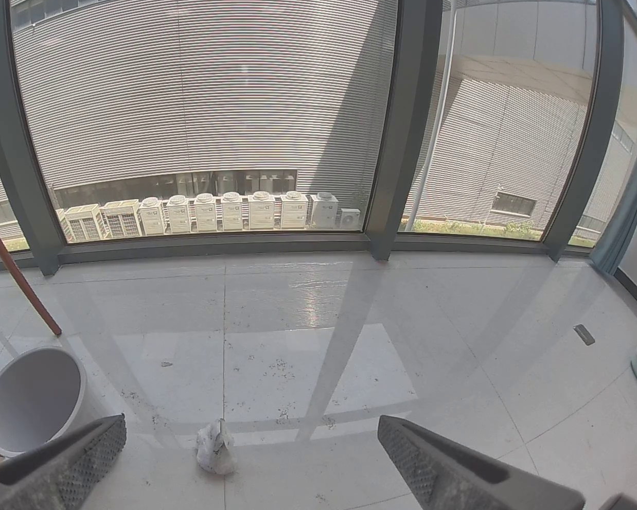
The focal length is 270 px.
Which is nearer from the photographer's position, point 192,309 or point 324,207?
point 192,309

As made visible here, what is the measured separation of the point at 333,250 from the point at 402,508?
1.035 meters

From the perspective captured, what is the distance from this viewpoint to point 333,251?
4.232 ft

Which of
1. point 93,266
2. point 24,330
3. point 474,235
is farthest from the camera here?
point 474,235

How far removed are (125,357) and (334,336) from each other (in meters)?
0.678

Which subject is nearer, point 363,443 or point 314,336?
point 363,443

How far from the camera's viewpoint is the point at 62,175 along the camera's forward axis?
0.764 m

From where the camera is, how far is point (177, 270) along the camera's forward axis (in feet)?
3.297

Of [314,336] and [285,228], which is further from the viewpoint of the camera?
[285,228]

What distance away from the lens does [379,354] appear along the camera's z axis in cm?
83.2

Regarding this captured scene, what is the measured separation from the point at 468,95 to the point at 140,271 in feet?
5.352

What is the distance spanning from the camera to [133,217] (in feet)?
3.216

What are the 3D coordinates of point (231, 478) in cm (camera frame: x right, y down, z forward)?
(-17.1, 49.8, 44.7)

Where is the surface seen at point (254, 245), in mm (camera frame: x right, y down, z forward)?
(-279, -44, 1162)

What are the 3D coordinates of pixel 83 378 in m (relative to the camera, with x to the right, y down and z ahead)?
(-0.403, 0.211, 0.316)

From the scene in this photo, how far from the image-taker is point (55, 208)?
819 mm

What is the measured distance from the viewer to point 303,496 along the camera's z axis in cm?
45.2

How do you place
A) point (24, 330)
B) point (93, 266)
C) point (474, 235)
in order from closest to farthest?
point (24, 330) < point (93, 266) < point (474, 235)

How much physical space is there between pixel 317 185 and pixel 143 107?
2.463 ft

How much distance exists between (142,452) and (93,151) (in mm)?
1065

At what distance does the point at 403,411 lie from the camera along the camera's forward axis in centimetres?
67.2

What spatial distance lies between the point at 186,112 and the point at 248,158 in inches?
11.59

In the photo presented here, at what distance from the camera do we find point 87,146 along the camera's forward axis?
756 millimetres
